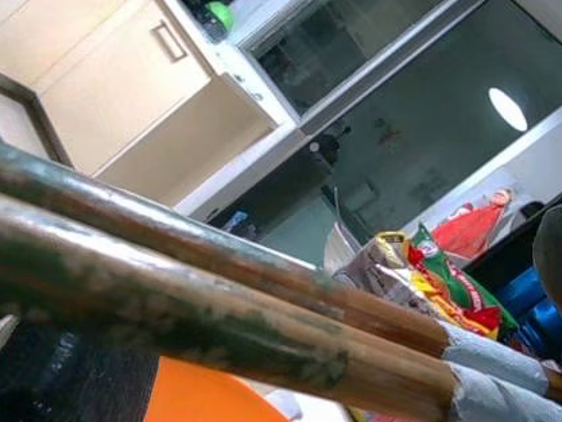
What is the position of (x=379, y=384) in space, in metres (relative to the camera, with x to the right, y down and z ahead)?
(0.010, 0.018, 0.057)

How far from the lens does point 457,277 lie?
60.8 centimetres

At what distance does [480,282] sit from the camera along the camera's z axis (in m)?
0.66

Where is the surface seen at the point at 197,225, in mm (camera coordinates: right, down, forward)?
(-9, 2, 60)

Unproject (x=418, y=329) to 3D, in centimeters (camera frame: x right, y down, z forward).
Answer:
(1.6, 1.4, 6.4)

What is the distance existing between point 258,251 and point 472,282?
0.60 metres

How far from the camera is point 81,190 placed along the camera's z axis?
0.05m

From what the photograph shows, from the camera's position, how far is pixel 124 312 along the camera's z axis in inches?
2.01

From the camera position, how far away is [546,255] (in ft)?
0.30

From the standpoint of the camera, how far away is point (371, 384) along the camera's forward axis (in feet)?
0.19

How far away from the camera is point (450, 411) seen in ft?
0.21

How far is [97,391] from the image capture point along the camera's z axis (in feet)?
0.20

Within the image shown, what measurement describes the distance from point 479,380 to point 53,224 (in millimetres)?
51

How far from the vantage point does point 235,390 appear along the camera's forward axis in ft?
0.97

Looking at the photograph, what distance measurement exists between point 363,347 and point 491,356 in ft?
0.08
